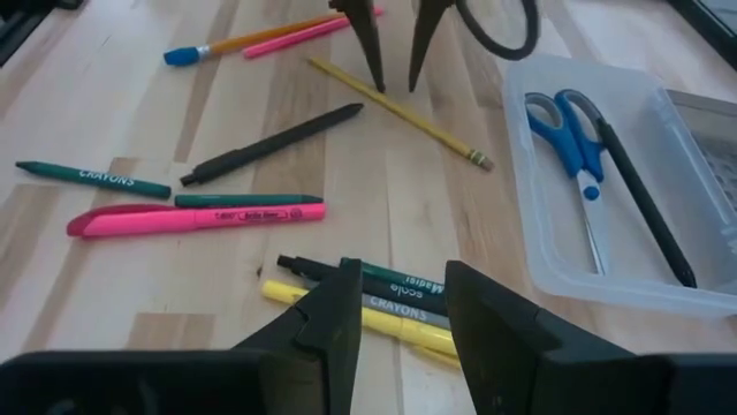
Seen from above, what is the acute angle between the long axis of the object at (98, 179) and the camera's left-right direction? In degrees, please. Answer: 7 deg.
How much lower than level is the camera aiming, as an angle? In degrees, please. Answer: 54 deg.
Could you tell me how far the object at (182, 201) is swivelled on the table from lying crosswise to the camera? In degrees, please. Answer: 8 deg.
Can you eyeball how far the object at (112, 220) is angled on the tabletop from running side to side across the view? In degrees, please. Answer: 10 deg.
